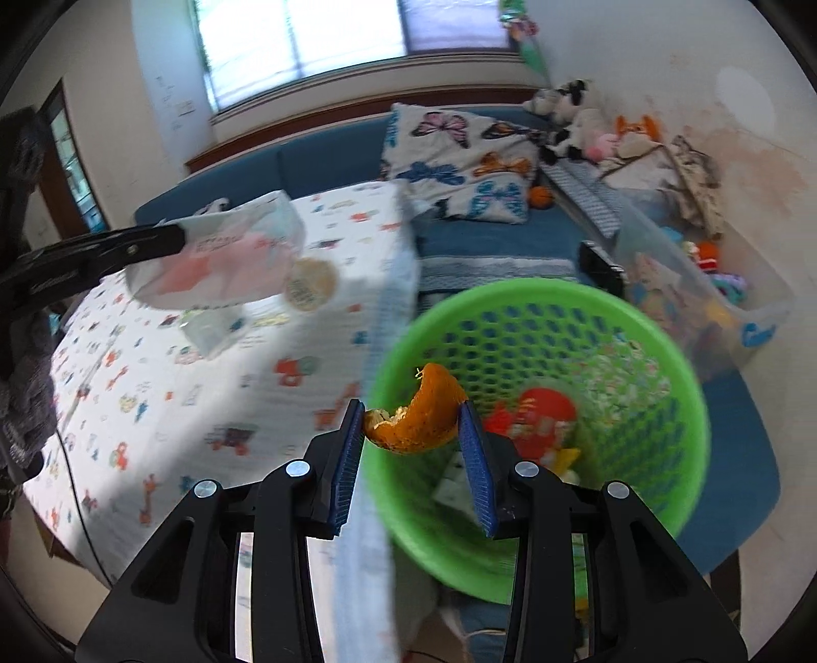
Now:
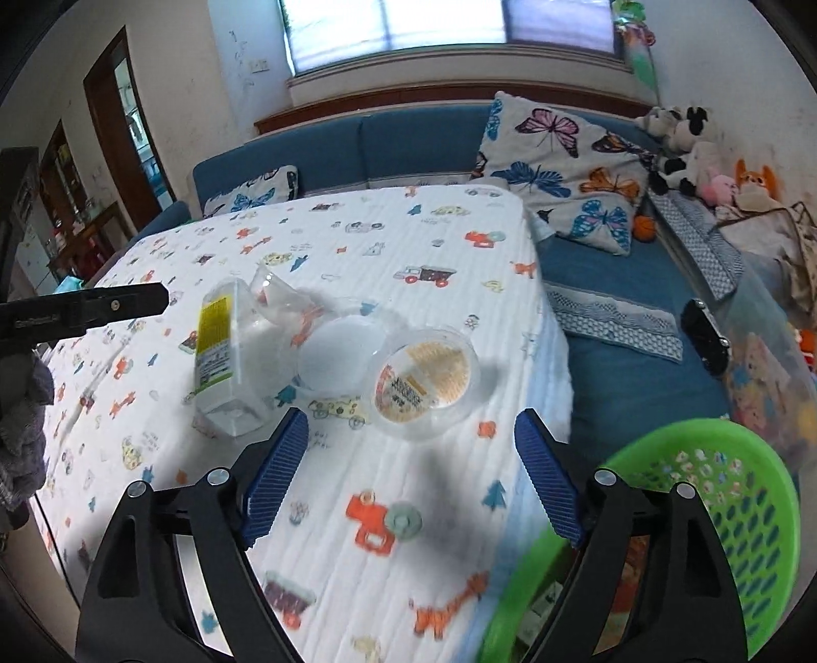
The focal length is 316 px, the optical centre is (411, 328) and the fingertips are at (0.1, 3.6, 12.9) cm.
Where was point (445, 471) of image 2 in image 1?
[330, 332]
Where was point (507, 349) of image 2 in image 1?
[369, 270]
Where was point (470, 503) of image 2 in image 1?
[346, 345]
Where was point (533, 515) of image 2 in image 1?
[388, 345]
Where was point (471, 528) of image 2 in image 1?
[347, 358]
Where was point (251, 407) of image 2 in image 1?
[217, 334]
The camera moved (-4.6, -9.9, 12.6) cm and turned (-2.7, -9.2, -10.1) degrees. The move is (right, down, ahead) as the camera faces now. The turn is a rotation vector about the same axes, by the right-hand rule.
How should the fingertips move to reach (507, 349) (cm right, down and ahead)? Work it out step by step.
Same point in image 1: (369, 270)
Lens distortion: small
With the camera's turn undone = (369, 270) rotated by (2.7, 9.2, 10.1) degrees = (432, 253)
Parallax in y = 253 - 349 = -96 px
Pixels from centre = 253 - 328 = -75 px
Depth = (focal length * move down - pixels from centre * move ahead) / parallax = (316 * (-9.9) - (-75) * 12.6) / (-96) = (-3128.4 - (-945)) / (-96) = -2183.4 / (-96) = 22.7 cm
Right of the camera: about 7.2 cm
Down from the camera: about 1.5 cm
Offset = (right, down, depth) - fingertips = (7.2, 1.5, 22.7) - (0.1, 3.6, 12.9) = (7.1, -2.1, 9.8) cm
Is that point where the fingertips would close? no
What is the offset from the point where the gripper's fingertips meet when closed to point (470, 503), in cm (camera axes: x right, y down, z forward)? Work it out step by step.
Same point in image 1: (346, 345)
Lens distortion: too large to triangulate
Depth: about 15.1 cm
Right of the camera: about 3.2 cm
Down from the camera: about 9.5 cm
Offset = (right, down, depth) - fingertips = (3.2, 9.5, 15.1) - (0.1, 3.6, 12.9) = (3.1, 5.9, 2.2) cm
Is that point where the fingertips would close? no
